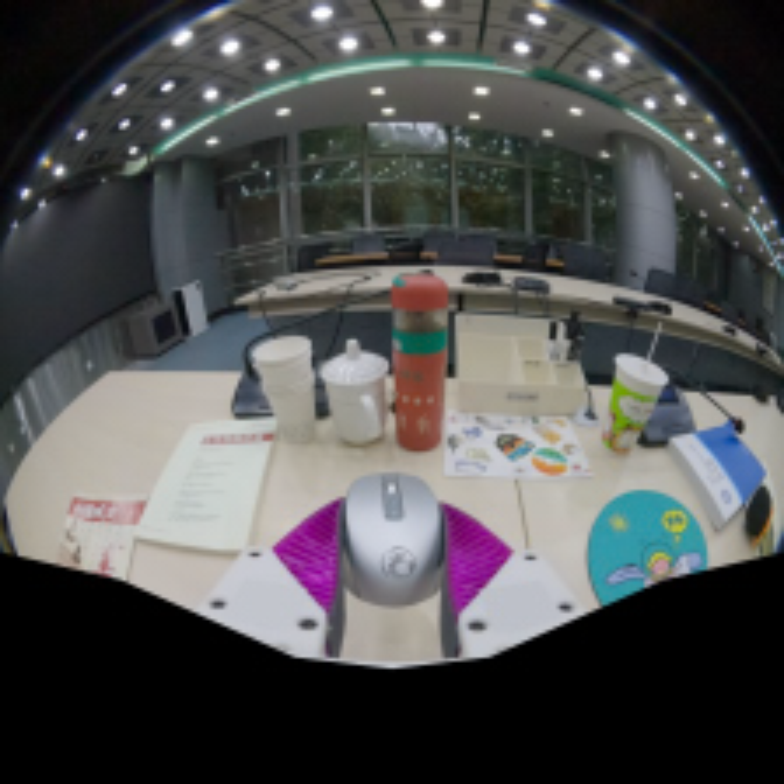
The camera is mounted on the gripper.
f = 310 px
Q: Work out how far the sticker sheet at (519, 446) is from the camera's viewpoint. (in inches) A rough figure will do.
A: About 16 inches.
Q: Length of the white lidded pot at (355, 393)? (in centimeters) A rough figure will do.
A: Maybe 14 centimeters.
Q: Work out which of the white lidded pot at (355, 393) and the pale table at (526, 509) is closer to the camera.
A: The nearer one is the pale table.
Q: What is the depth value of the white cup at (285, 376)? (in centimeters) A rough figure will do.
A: 38 centimeters, roughly.
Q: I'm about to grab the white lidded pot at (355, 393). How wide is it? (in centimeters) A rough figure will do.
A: It's about 7 centimeters across.
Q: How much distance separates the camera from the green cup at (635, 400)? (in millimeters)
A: Its depth is about 307 millimeters.
